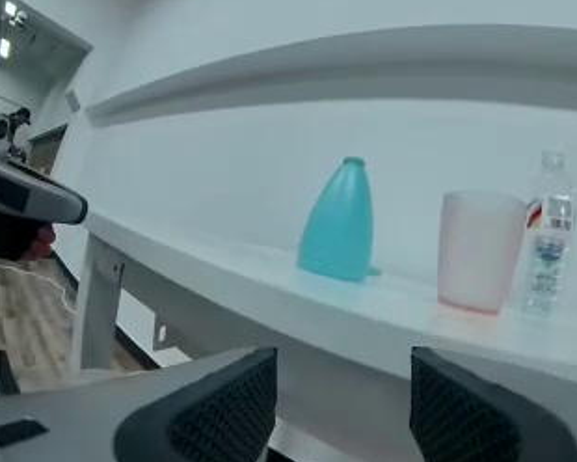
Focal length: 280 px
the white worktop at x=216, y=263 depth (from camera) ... 19cm.
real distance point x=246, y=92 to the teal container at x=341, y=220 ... 119cm.
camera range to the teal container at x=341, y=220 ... 30cm.
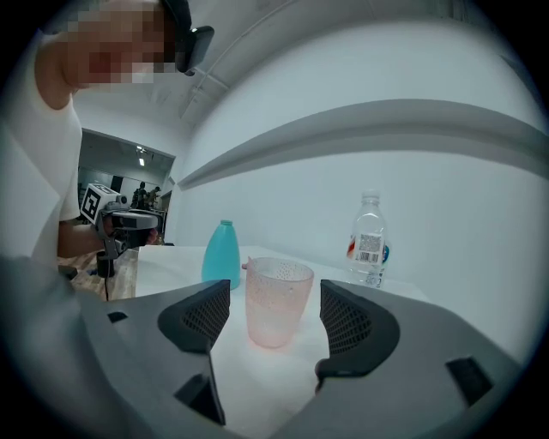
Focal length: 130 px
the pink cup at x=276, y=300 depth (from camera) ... 11cm.
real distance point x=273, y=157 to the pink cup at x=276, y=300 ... 96cm.
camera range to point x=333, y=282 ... 8cm.
